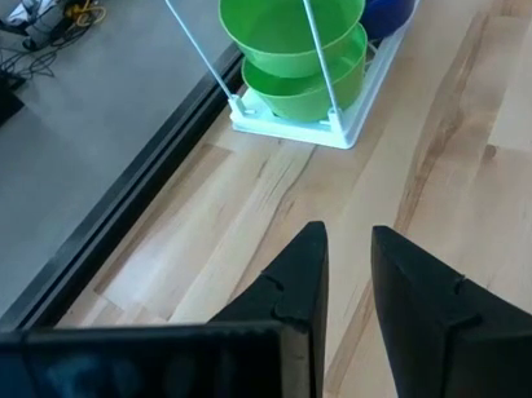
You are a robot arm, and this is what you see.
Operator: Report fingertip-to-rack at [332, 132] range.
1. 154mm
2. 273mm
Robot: 2
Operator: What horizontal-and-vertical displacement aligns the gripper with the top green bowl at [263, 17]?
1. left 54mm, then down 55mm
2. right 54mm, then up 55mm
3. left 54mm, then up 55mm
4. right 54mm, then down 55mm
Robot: 3
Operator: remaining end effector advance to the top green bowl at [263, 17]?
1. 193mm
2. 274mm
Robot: 2
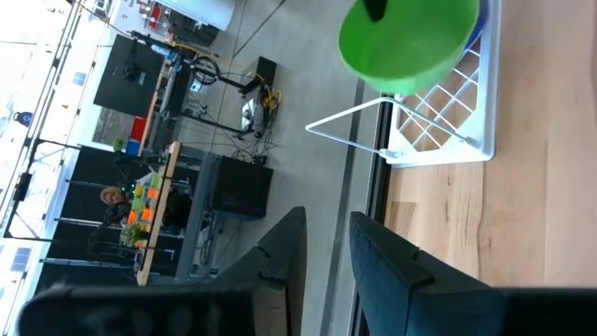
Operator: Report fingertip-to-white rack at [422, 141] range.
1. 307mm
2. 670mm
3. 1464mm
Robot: 1
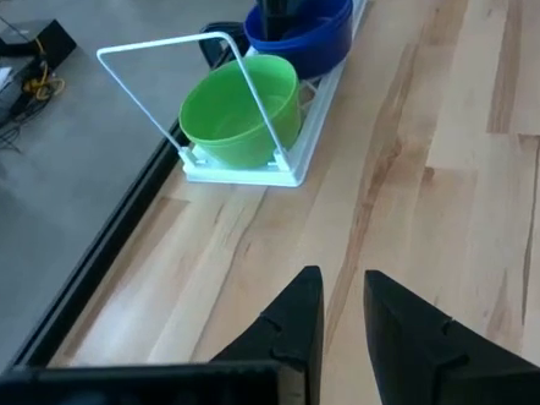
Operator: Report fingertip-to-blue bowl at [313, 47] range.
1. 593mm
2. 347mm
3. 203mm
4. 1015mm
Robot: 2
